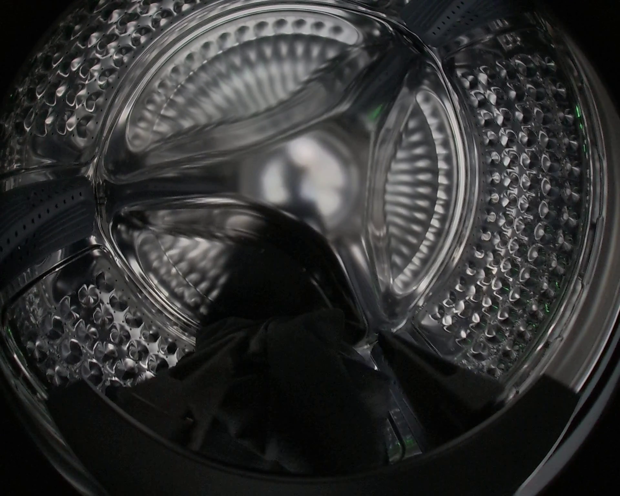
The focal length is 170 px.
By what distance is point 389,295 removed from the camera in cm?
20.9

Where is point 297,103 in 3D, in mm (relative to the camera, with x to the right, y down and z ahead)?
(-10, -118, 111)

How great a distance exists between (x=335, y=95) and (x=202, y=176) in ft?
0.437

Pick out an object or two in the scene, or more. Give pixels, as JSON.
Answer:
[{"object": "dark garment", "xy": [278, 388]}, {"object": "drum", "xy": [515, 194]}]

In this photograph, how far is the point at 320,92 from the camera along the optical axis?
108 mm

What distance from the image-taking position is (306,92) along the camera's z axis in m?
0.107

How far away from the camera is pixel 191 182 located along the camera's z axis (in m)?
0.124

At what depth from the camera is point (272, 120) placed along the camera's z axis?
11.3 cm

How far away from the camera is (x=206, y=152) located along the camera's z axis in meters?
0.114

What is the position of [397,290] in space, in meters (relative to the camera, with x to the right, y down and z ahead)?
(0.120, 0.060, 0.212)

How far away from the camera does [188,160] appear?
0.115 m

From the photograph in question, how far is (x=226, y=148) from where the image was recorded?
11.5cm
